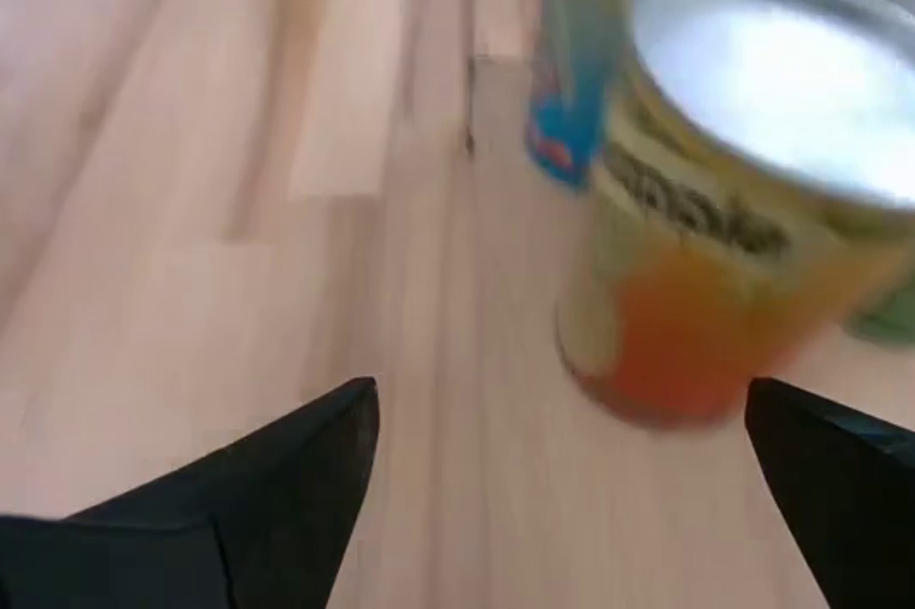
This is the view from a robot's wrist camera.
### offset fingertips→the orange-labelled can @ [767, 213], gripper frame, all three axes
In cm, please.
right by 3.0 / up by 3.7 / back by 0.4

